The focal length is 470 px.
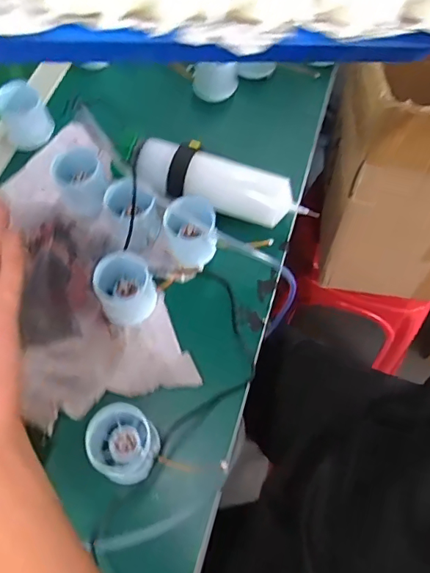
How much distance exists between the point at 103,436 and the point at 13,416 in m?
0.165

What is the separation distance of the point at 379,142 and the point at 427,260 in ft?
0.774

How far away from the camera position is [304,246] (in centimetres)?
78.3

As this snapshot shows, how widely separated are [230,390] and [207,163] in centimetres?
24.0

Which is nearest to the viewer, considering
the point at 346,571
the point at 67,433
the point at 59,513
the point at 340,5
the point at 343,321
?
the point at 340,5

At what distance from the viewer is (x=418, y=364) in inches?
47.90

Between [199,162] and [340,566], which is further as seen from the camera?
[199,162]

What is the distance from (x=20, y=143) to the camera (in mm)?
565

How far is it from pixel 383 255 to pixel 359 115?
23.4 cm

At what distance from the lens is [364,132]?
506 millimetres

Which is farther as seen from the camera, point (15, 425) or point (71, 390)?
point (71, 390)

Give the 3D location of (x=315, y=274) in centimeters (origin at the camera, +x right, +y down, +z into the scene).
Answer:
(17.4, -2.1, 80.4)

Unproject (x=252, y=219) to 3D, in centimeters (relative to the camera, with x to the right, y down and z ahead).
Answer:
(4.0, -7.3, 50.7)

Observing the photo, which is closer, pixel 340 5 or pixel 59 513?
pixel 340 5

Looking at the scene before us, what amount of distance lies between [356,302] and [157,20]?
708 mm

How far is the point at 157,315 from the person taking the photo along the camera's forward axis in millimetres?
472

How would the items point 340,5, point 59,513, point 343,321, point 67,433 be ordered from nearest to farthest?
point 340,5, point 59,513, point 67,433, point 343,321

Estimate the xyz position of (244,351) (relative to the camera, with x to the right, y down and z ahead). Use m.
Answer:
(0.029, 0.063, 0.456)

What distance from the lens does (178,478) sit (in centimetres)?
40.3

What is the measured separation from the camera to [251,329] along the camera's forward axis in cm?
46.7

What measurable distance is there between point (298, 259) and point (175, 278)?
359 millimetres

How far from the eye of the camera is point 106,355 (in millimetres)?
450

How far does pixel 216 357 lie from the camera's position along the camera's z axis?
17.67 inches
